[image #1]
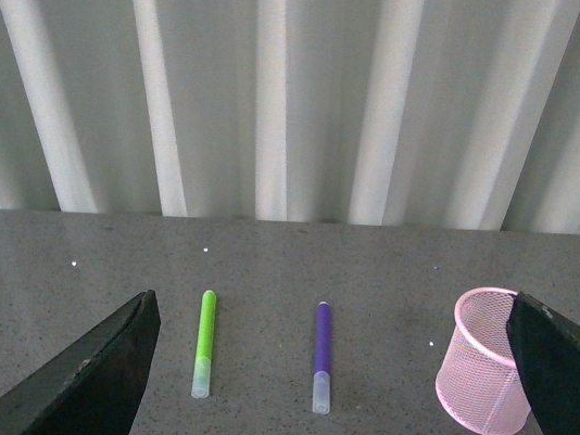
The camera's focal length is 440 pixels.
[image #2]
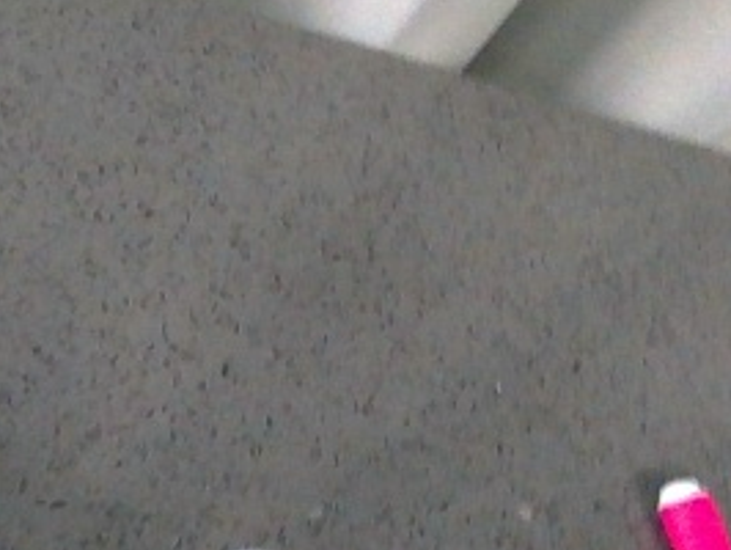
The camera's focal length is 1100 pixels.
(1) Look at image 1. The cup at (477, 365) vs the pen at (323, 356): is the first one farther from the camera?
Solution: no
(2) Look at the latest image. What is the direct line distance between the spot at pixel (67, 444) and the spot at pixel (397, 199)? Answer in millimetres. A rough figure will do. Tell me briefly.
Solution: Straight line: 155 millimetres.
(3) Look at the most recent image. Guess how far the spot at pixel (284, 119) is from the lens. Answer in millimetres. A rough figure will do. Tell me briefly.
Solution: About 370 millimetres from the camera.
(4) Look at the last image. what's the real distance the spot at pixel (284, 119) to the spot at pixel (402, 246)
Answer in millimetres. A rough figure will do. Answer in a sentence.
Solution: That's roughly 58 millimetres.
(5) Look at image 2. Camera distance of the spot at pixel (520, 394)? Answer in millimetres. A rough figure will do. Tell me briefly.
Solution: Around 351 millimetres.
